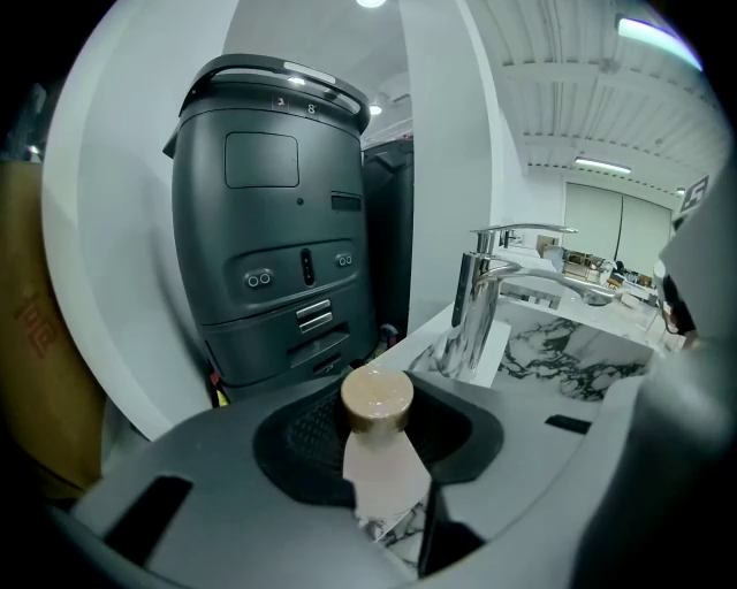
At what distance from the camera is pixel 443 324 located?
242mm

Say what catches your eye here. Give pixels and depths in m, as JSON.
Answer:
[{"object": "tan round cap", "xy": [377, 397], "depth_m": 0.075}, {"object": "dark grey machine", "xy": [278, 220], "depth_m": 0.340}]

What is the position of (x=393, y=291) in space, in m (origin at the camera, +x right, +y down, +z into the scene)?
(0.111, -0.001, 0.833)

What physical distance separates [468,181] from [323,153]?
0.386 m

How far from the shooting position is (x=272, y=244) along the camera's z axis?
347 mm

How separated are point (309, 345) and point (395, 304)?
18.78 inches

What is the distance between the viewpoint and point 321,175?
381 millimetres

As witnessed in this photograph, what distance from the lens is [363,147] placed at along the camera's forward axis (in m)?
0.724

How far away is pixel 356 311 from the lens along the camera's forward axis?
580 millimetres

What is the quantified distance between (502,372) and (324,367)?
1.633 ft

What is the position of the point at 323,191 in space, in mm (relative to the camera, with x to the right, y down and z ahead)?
(-119, -253, 396)

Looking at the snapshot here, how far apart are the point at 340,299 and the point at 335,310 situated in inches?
1.34

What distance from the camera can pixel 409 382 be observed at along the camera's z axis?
7.8 centimetres

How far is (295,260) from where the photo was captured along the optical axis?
39.2 cm

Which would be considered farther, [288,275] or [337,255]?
[337,255]

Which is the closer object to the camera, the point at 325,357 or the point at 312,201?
the point at 312,201

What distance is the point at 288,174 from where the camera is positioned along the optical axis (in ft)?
1.060

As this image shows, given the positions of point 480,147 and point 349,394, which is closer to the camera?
point 349,394
